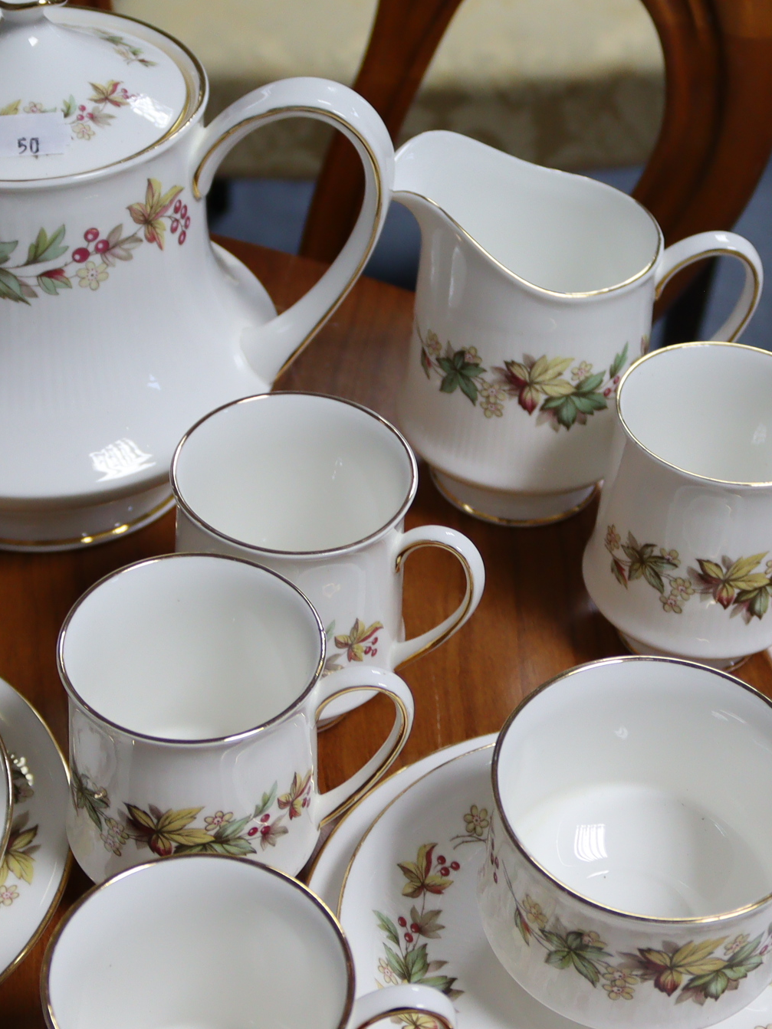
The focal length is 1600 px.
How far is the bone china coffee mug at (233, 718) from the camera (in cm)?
54.9
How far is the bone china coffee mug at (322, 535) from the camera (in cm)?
64.3
